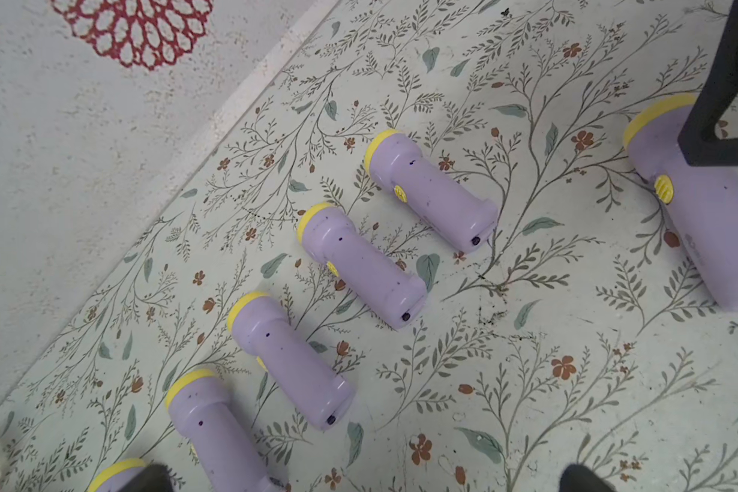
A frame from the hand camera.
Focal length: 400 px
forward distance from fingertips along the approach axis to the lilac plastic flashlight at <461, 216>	208 millimeters
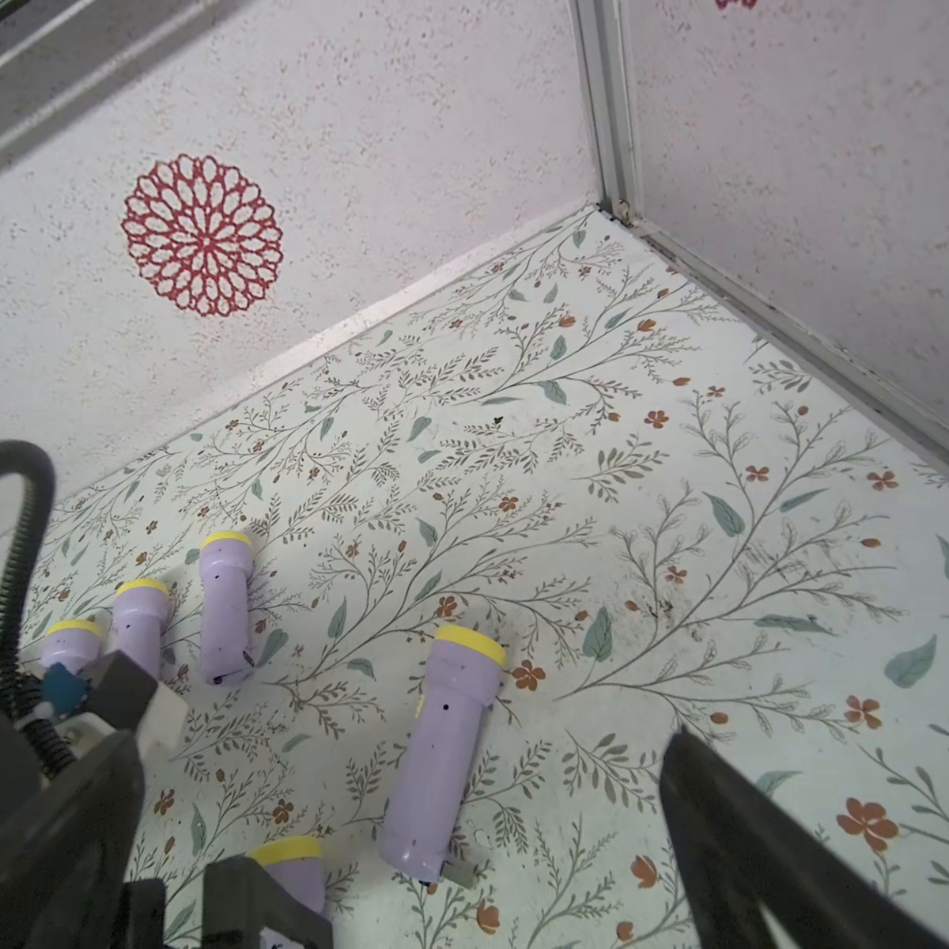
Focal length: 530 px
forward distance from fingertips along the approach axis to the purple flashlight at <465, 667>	165 millimeters
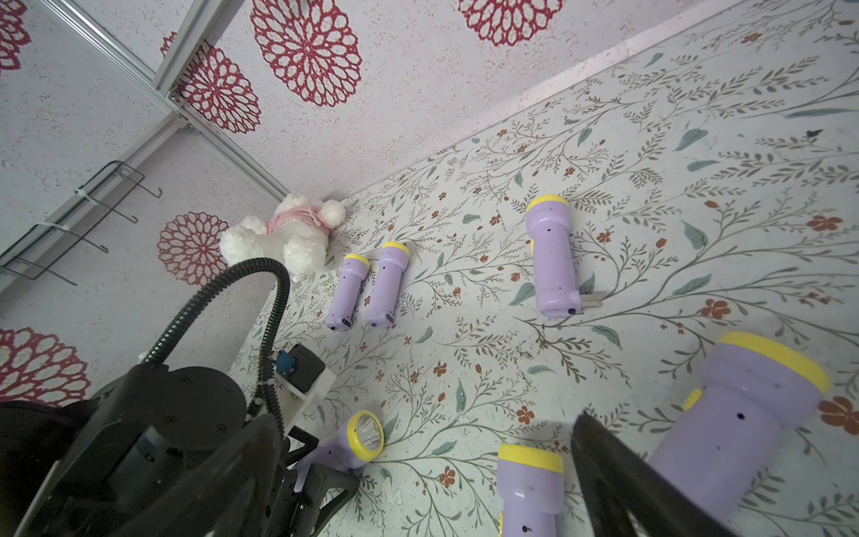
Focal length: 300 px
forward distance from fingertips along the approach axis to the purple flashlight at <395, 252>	354 millimeters
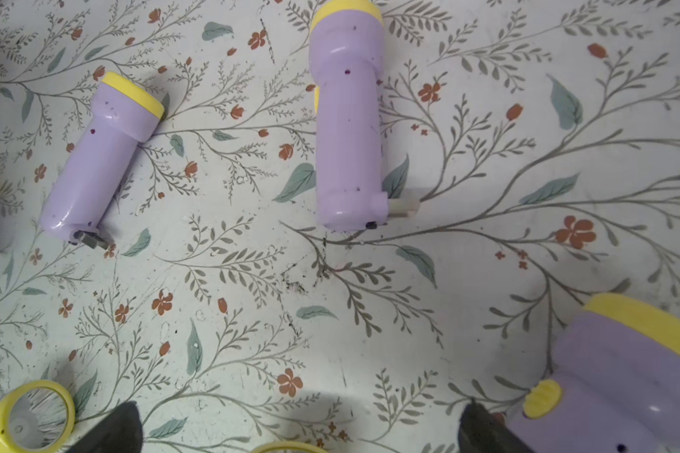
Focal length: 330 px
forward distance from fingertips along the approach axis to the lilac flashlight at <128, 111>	193 millimeters
